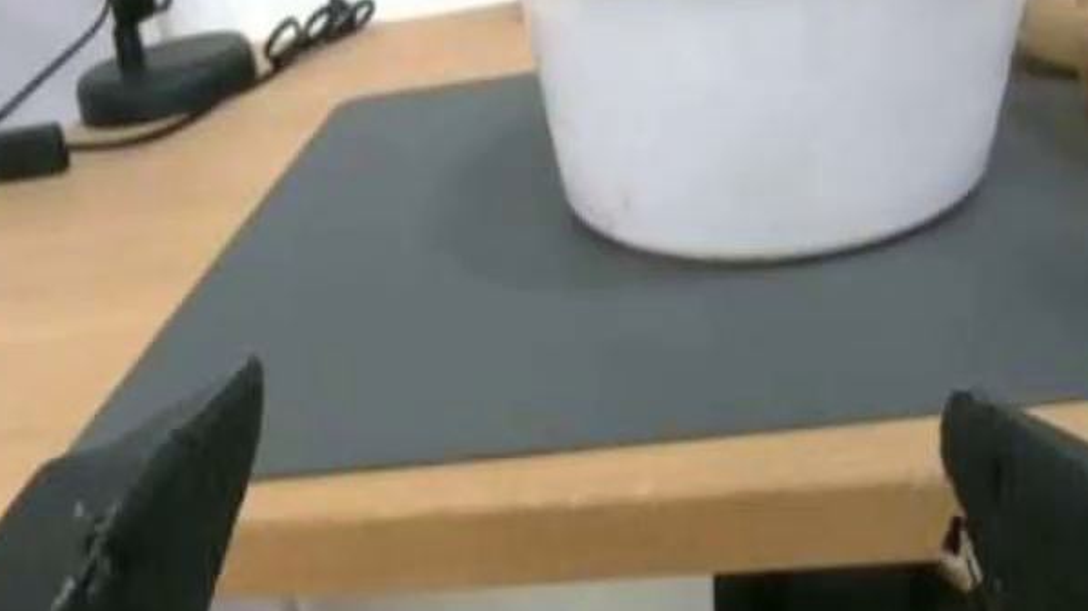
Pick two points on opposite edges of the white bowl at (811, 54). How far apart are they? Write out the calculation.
True size ≈ 18.4 cm
Edges: (545, 100), (1018, 19)
Size in the image = √((1018 − 545)² + (100 − 19)²) = 480 px
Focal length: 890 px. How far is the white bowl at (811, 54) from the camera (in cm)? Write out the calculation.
Distance from the camera = focal length × true size ÷ size in the image = 890 × 18.4 ÷ 480 = 34.1 cm
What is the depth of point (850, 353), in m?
0.31
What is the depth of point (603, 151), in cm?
36.3
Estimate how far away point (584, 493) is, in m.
0.28
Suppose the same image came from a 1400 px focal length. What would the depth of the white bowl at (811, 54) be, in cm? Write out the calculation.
Distance from the camera = focal length × true size ÷ size in the image = 1400 × 18.4 ÷ 480 = 53.7 cm
